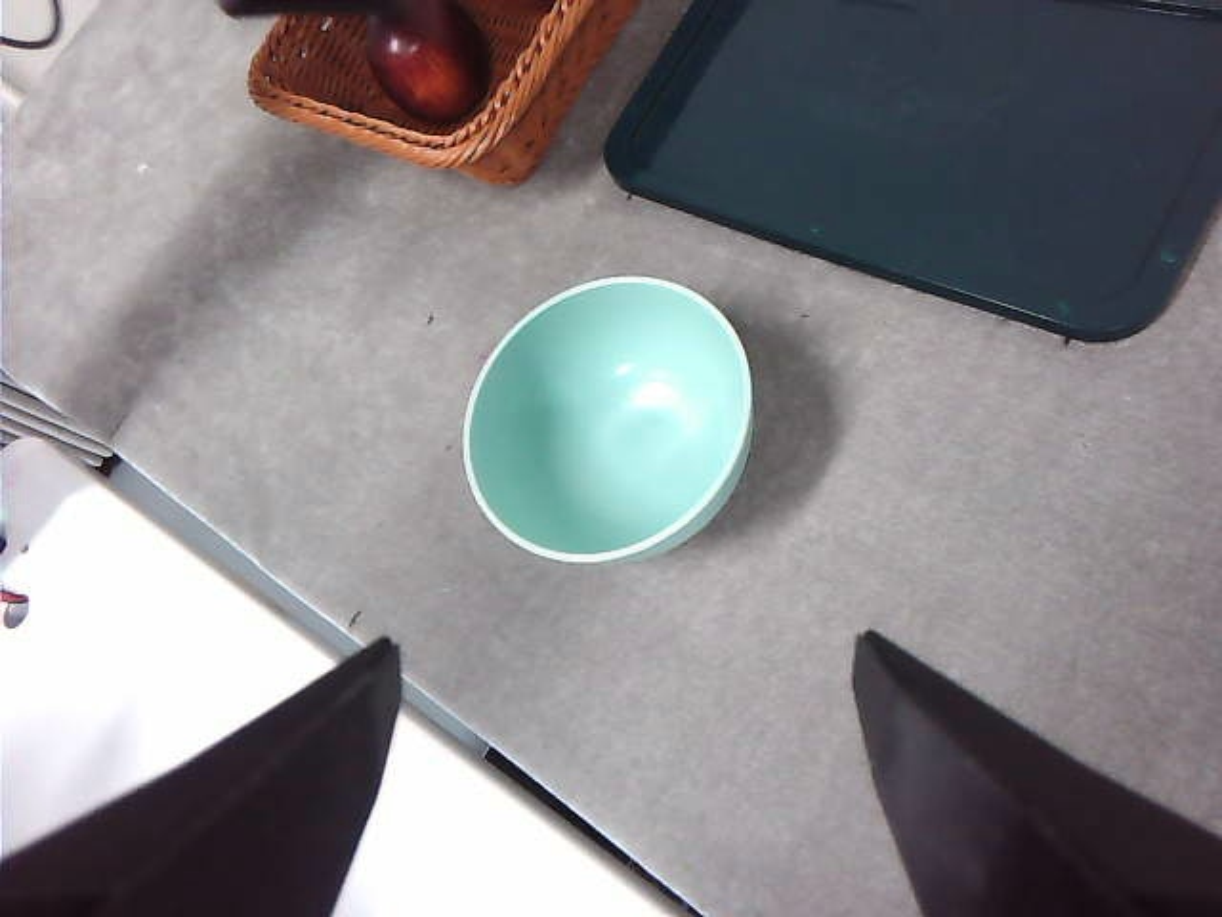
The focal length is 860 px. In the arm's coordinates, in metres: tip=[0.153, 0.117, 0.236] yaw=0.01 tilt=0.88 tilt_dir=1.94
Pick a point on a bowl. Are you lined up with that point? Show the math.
Bowl: at (608, 409)
Going straight down, the gripper lands at: (861, 784)
Gap right in the picture ~ -0.094 m
Gap up in the picture ~ 0.161 m
Picture right, in the arm's axes = (cos(yaw), sin(yaw)) = (cos(0.01), sin(0.01)) = (1.000, 0.010)
Picture up, in the arm's axes = (-sin(yaw), cos(yaw)) = (-0.010, 1.000)
Move = gap right * picture right + gap up * picture up = -0.094 * (1.000, 0.010) + 0.161 * (-0.010, 1.000) = (-0.096, 0.160) m
Goal = tip + move = (0.153, 0.117) + (-0.096, 0.160) = (0.057, 0.277) m
Length of the move = sqrt((-0.096)**2 + 0.160**2) = 0.187 m
Lined up (within 0.02 m)? 0.187 >= 0.02, so no
